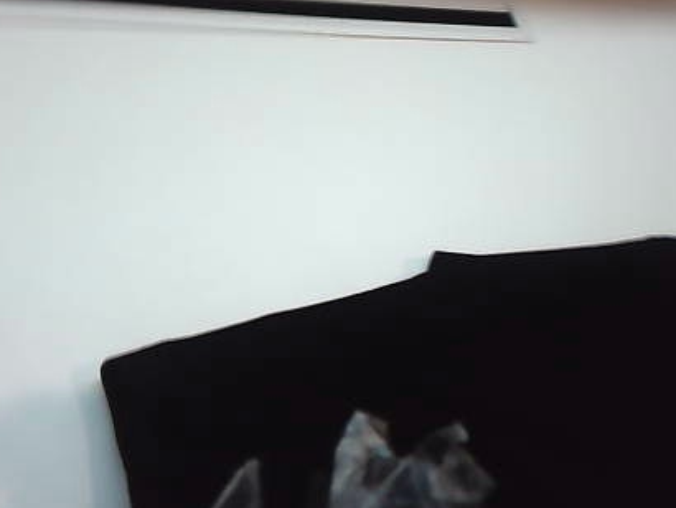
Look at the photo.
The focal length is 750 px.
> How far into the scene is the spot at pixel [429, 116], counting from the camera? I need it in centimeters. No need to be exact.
46 centimeters
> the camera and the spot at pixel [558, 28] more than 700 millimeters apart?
no
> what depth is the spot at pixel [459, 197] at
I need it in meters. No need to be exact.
0.44 meters
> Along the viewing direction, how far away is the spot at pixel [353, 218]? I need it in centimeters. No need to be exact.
40 centimeters
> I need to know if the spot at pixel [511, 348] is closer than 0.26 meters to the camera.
no
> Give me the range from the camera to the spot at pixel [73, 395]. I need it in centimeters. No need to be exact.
31 centimeters
